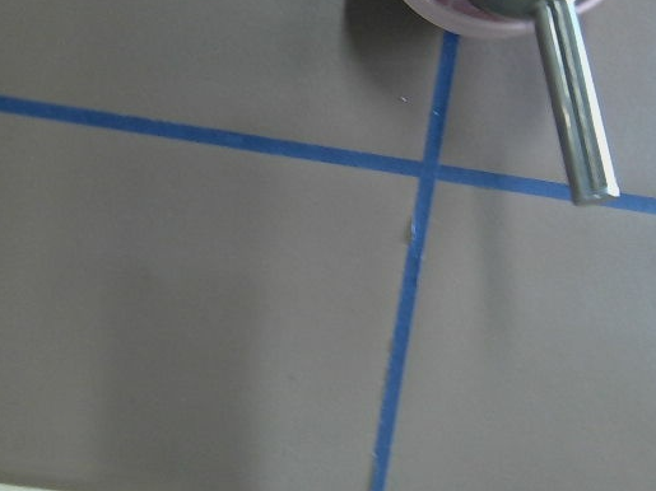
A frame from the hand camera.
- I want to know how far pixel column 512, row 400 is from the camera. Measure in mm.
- 363 mm.
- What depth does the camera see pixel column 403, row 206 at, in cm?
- 36.3 cm.
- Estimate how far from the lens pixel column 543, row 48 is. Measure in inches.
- 10.6 in.
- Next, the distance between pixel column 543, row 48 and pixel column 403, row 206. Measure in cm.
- 12.6 cm.
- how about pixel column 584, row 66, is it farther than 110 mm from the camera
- Yes.
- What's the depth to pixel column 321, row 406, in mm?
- 361 mm.
